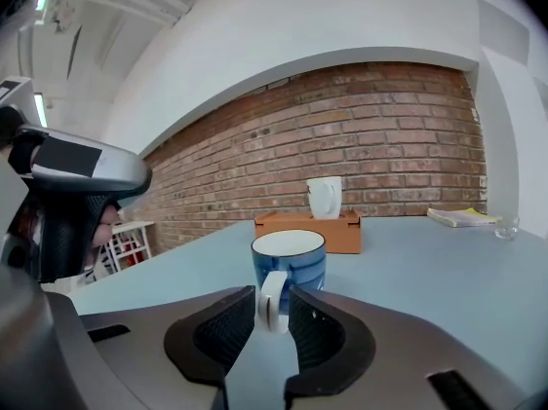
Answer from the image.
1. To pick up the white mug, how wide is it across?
Around 0.069m
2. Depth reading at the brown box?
Around 0.270m
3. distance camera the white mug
Around 0.283m
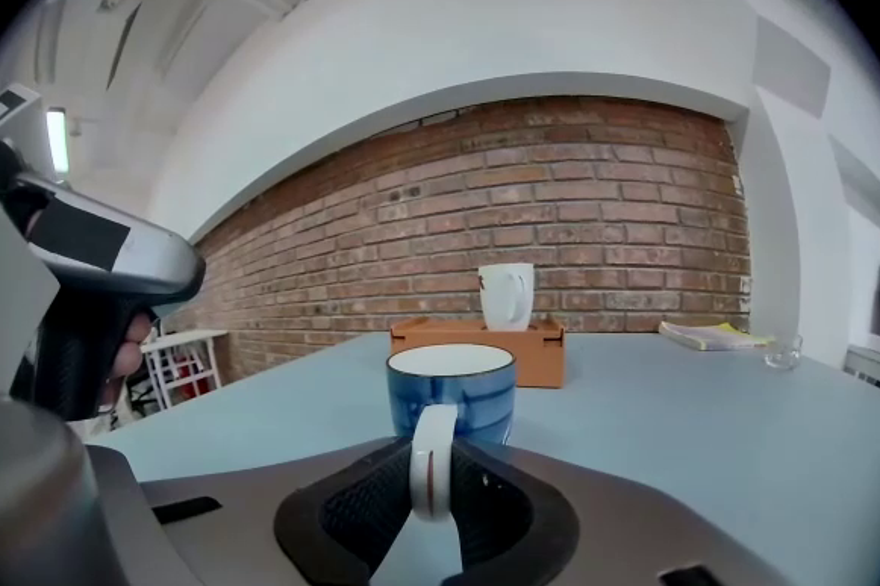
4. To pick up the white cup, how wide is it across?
Around 0.068m
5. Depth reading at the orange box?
Around 0.284m
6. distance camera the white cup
Around 0.273m
